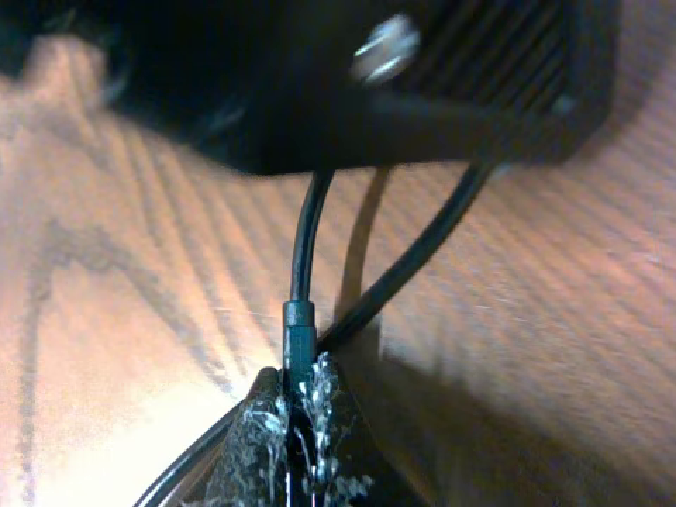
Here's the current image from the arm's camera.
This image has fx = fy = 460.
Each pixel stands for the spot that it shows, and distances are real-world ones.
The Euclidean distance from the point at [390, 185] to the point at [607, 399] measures 66 mm.
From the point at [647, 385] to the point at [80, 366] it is 144 mm.
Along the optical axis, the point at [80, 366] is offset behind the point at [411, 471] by 36 mm.
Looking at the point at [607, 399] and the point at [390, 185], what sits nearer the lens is the point at [607, 399].
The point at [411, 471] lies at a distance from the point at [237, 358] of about 50 mm.
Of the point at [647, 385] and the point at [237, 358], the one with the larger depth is the point at [237, 358].
